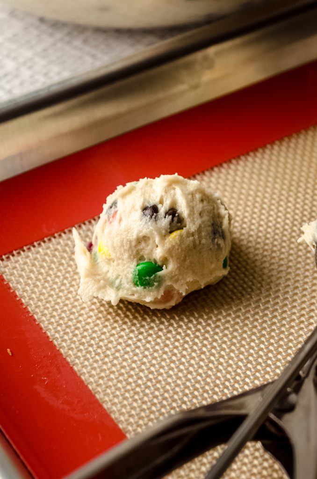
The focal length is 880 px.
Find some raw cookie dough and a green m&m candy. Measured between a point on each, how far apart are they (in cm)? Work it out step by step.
Raw cookie dough: pixel (156, 243), depth ≈ 29.7 cm
Green m&m candy: pixel (146, 274), depth ≈ 29.8 cm
Offset across the image ≈ 1.1 cm
Depth offset = 29.8 - 29.7 = 0.1 cm
Total distance = sqrt(offset across the image^2 + depth offset^2) = sqrt(1.1^2 + 0.1^2) = 1.1 cm
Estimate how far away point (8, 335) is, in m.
0.301
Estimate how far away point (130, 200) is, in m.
0.307
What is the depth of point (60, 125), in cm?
38.0
